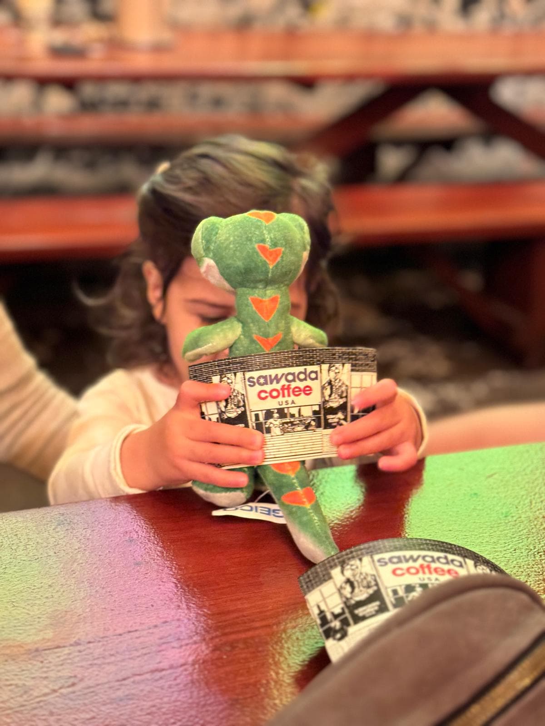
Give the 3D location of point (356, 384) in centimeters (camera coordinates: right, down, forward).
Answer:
(7, 2, 60)

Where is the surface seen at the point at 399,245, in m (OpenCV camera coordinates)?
(0.63, -0.58, 3.75)

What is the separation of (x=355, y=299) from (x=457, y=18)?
1733 millimetres

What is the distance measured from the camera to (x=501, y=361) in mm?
2797

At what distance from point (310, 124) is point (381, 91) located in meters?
0.64

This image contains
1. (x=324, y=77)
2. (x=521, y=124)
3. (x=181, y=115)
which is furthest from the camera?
(x=181, y=115)

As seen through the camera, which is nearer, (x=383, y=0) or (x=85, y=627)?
(x=85, y=627)

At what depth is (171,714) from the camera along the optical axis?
0.42 metres

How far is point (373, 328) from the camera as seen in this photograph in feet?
10.00

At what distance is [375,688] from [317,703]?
3cm

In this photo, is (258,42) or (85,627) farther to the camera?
(258,42)

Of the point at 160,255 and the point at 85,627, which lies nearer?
the point at 85,627

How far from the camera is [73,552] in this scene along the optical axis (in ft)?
1.87

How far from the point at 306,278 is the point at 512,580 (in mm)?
632

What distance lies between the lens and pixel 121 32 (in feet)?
9.25

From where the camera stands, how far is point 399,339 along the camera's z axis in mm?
2971

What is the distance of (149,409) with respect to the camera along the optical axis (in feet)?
3.42

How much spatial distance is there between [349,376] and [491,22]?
396 centimetres

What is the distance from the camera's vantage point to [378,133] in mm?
3467

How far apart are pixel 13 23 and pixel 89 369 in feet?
5.63

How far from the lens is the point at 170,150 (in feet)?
12.3

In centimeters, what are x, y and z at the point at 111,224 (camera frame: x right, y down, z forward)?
(-47, -40, 223)

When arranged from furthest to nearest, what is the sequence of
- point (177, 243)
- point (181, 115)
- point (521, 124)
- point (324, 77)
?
point (181, 115)
point (521, 124)
point (324, 77)
point (177, 243)
